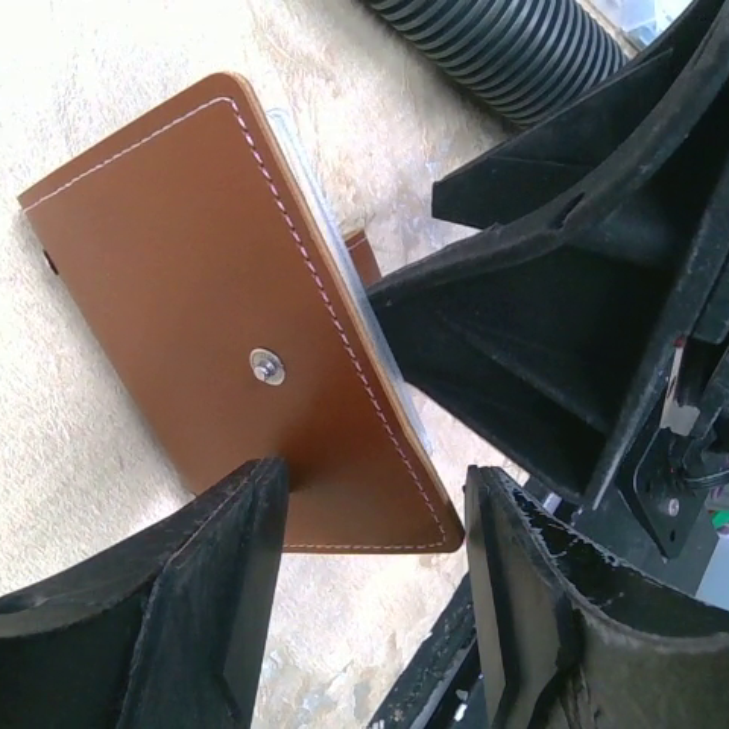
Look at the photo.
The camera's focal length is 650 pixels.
(1) How much left-right adjustment before the fingers are lined up with the brown leather card holder located at (204, 280) (meters)? Return JSON. Use signs: + is left.
Solution: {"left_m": 0.034}
(2) Robot self-check: advance 0.011 m in gripper direction; still short of the brown leather card holder located at (204, 280)? Return JSON.
Solution: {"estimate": true}
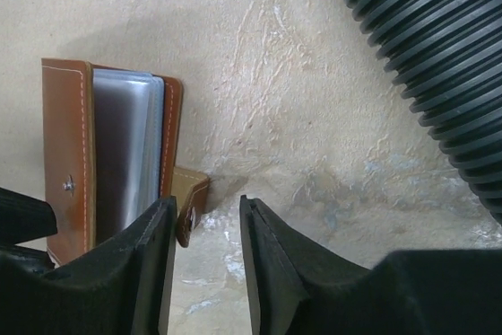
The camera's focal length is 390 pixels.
(3) How much left-right adjustment before the fingers are lined up with the card holder located at (71, 160) (meters)? Return JSON. Positive means left.
Solution: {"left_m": 0.058}
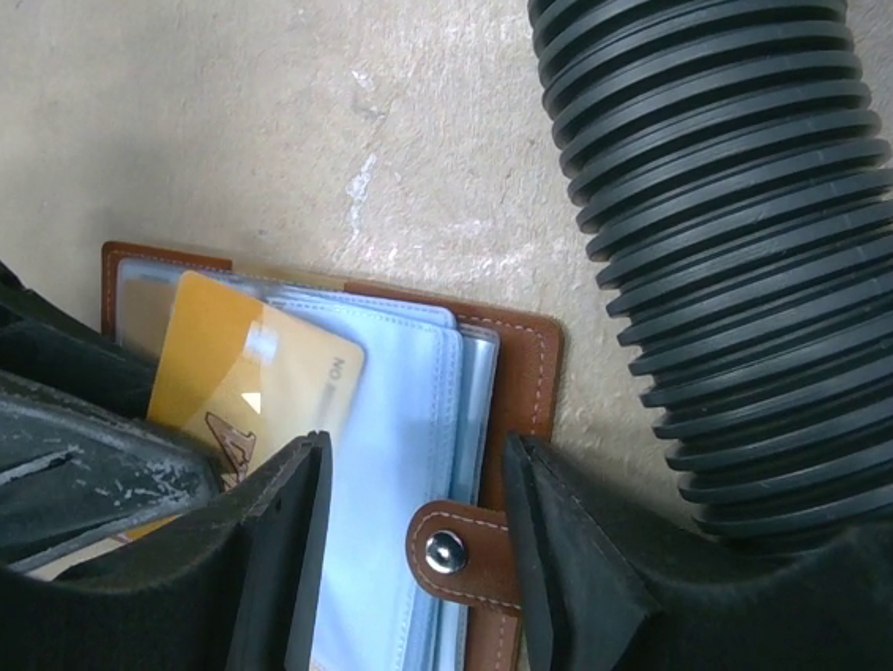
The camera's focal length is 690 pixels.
(4) How much left-right adjustment before the fingers are lined up with the card holder located at (481, 584) (meters)? Return JSON. Use signs: + is left.
Solution: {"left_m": -0.014}
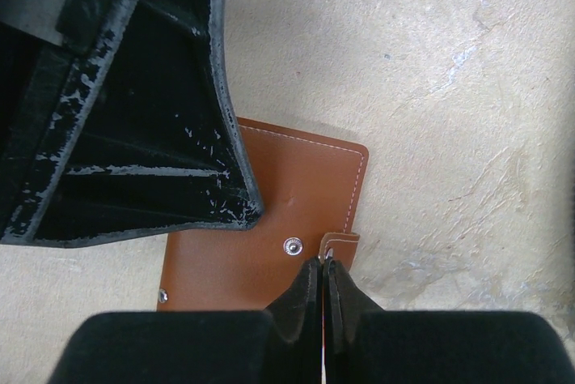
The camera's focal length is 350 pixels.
(5) How much left-right adjustment before the fingers are lined up with the brown leather card holder located at (230, 270) (meters)? Return JSON. Use signs: + is left.
Solution: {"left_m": 0.045}
